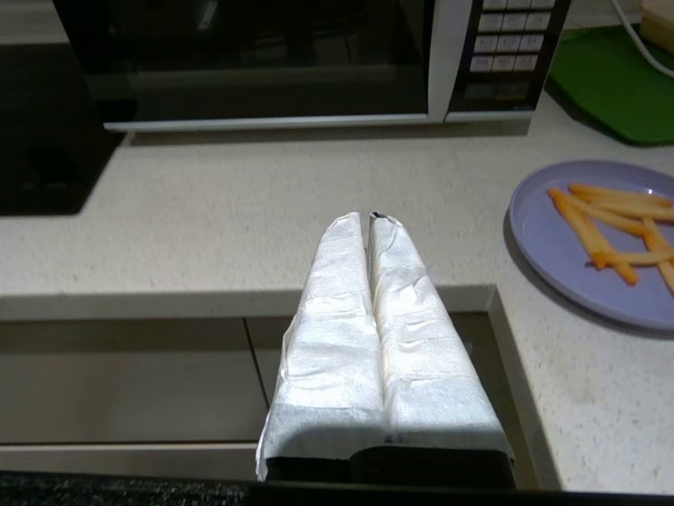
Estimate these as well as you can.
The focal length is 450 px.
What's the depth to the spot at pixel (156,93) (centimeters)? 46.7
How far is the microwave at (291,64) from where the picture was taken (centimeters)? 44.7
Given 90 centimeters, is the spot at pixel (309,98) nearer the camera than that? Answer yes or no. yes
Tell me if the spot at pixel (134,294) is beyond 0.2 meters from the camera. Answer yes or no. yes
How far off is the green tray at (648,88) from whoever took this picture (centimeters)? 55.4
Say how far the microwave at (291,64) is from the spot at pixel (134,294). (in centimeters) 26.5
